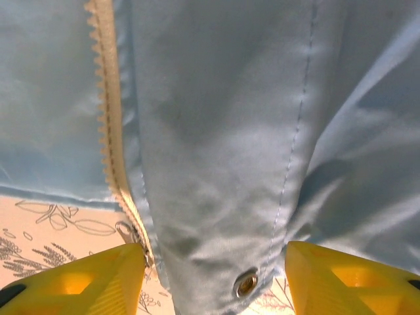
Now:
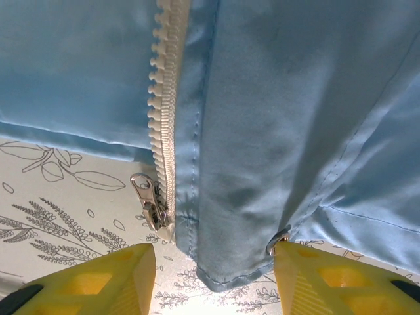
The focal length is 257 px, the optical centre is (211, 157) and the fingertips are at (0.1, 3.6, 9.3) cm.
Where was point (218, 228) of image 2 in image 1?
[176, 273]
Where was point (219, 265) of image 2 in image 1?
[185, 306]
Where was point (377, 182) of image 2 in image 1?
[337, 221]
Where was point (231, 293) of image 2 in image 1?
out of view
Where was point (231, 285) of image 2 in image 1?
out of view
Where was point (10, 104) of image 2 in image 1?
[16, 175]
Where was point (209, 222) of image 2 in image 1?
[169, 267]
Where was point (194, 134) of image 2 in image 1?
[144, 192]
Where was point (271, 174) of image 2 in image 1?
[206, 227]
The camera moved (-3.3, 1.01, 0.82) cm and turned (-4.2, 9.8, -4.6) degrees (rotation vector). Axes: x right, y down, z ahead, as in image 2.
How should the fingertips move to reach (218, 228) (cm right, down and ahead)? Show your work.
Same point in image 1: (176, 273)
Lens distortion: small
With the camera's turn undone = (176, 273) rotated by (4.2, -9.8, 4.6) degrees = (123, 250)
Shift in x = 123 - 218 = -95 px
Pixels from centre = 123 - 211 = -88 px
Depth = (focal length · move right - pixels from centre · move ahead) / shift = (257 · (-3.3) - (-88) · 0.82) / (-95) = (-848.1 - (-72.16)) / (-95) = -775.94 / (-95) = 8.2 cm
Right of the camera = (x - centre x) · depth / focal length = (218 - 211) · 8.2 / 257 = 0.2 cm
Down from the camera = (y - centre y) · depth / focal length = (228 - 157) · 8.2 / 257 = 2.3 cm
Offset = (right, down, depth) - fingertips = (0.2, 2.3, 8.2) - (0.1, 3.6, 9.3) = (0.1, -1.3, -1.1) cm
Would the fingertips close on that exact spot? maybe
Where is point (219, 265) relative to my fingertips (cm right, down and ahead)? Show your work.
Same point in image 1: (185, 306)
Lens distortion: small
With the camera's turn undone = (185, 306) rotated by (4.2, -9.8, 4.6) degrees = (130, 282)
Shift in x = 130 - 219 = -89 px
Pixels from centre = 130 - 211 = -81 px
Depth = (focal length · move right - pixels from centre · move ahead) / shift = (257 · (-3.3) - (-81) · 0.82) / (-89) = (-848.1 - (-66.42)) / (-89) = -781.68 / (-89) = 8.8 cm
Right of the camera = (x - centre x) · depth / focal length = (219 - 211) · 8.8 / 257 = 0.3 cm
Down from the camera = (y - centre y) · depth / focal length = (265 - 157) · 8.8 / 257 = 3.7 cm
Offset = (right, down, depth) - fingertips = (0.3, 3.7, 8.8) - (0.1, 3.6, 9.3) = (0.2, 0.1, -0.5) cm
Would the fingertips close on that exact spot? yes
